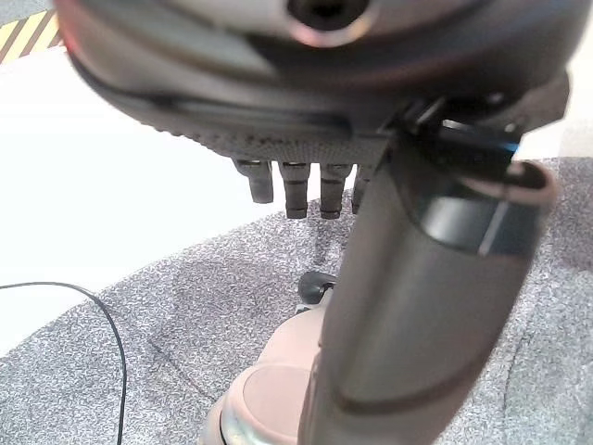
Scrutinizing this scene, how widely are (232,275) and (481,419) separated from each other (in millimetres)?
519

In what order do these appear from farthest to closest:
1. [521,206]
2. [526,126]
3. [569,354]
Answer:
[569,354] → [526,126] → [521,206]

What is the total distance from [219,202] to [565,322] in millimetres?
656

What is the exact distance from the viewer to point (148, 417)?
0.51 meters

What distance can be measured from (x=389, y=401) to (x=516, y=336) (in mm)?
557

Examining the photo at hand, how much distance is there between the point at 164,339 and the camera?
51.7 cm

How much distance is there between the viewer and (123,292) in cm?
51.8

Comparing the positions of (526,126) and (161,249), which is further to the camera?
(161,249)

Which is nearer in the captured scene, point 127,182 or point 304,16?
point 304,16

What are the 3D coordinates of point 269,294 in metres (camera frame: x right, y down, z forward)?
(-0.076, 0.115, 0.519)

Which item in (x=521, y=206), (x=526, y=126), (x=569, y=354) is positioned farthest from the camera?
(x=569, y=354)

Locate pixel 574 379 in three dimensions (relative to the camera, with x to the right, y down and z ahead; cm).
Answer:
(47.0, 26.2, 48.8)

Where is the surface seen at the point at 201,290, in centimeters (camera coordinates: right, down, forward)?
(-20.2, 10.8, 51.9)

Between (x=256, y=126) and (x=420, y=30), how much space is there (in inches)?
1.65

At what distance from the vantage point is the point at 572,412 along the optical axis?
488 millimetres

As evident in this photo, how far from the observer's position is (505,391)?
0.50 m

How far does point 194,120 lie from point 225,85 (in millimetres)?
16

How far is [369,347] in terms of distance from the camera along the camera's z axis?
0.244ft

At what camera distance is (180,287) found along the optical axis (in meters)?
0.52

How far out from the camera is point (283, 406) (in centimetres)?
16.1

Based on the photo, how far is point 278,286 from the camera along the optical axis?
519 millimetres

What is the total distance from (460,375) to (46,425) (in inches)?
29.88

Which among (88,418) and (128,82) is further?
(88,418)
